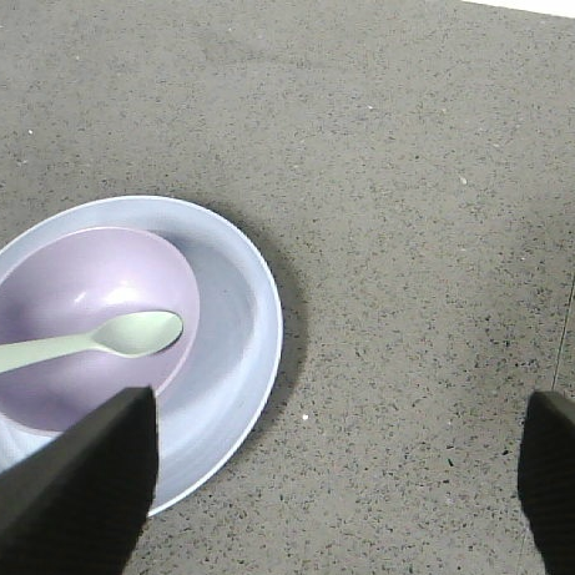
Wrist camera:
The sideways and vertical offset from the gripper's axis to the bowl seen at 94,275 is 171 mm to the left and 80 mm down.
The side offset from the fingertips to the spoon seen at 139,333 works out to 134 mm to the left.
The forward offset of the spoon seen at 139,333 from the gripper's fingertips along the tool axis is 268 mm.
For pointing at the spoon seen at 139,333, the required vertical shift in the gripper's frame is down.
